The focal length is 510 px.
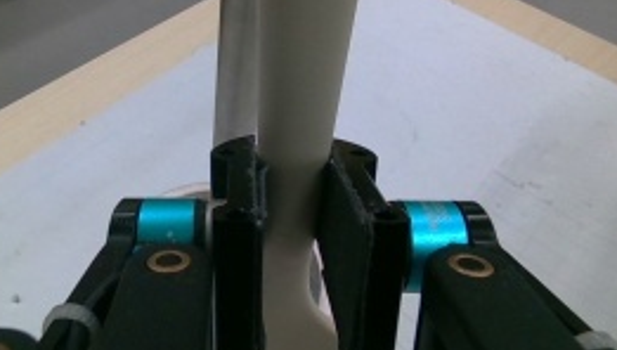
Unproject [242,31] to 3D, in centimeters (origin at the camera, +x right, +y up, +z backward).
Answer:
(-2.2, 4.7, -16.6)

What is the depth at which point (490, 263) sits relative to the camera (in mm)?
75

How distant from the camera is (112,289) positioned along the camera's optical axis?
0.071 m

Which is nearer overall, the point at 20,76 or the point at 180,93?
the point at 180,93

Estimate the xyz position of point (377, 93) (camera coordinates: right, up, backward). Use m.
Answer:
(0.059, 0.073, -0.468)

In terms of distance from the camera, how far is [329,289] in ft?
0.317

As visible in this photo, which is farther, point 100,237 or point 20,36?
point 20,36

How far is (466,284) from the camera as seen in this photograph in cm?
7.0

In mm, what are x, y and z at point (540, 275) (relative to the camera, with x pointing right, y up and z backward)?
(157, -69, -379)

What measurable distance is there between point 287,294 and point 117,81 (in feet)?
1.221

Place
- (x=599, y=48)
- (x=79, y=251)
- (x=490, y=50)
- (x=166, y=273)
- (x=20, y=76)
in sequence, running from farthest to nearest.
(x=20, y=76) > (x=599, y=48) > (x=490, y=50) > (x=79, y=251) > (x=166, y=273)

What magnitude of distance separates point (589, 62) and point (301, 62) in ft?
1.889

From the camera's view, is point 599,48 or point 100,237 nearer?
point 100,237

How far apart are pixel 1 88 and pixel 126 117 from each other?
1.051 meters

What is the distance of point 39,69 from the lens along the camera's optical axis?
1.277 m

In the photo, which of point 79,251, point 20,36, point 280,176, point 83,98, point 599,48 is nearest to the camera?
point 280,176

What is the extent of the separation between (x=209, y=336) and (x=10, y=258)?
0.309m

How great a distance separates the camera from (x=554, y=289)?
1.229ft

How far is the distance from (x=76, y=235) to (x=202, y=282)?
11.85 inches

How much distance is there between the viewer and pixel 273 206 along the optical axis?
105mm

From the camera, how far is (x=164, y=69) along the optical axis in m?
0.448

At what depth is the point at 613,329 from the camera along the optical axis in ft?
1.194

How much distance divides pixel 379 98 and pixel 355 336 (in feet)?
1.297
